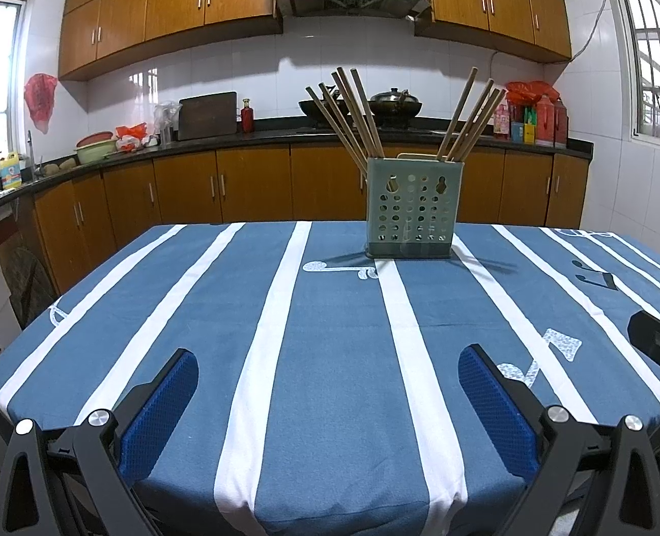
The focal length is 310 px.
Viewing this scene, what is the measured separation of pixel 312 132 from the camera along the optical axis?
1.461 m

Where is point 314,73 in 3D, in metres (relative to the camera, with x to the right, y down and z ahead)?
(-0.101, -1.250, 1.750)

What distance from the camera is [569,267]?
16.09 inches

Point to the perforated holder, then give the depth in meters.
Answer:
(410, 206), 0.415 meters

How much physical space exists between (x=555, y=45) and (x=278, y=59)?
1.916m

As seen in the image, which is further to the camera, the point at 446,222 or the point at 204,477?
the point at 446,222

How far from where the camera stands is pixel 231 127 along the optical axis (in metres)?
1.831

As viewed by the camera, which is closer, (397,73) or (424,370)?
(424,370)

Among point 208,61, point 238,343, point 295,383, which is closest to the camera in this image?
point 295,383

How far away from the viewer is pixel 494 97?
308 mm

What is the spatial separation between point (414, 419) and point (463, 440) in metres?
0.040

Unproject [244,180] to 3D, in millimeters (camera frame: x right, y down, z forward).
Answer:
(-430, -434, 1492)

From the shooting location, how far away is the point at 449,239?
43.5cm

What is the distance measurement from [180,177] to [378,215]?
1.398 meters

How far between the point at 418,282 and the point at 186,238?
0.403 metres

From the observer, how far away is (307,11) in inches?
58.25

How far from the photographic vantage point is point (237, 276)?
0.399m

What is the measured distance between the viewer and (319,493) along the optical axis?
15.1 centimetres
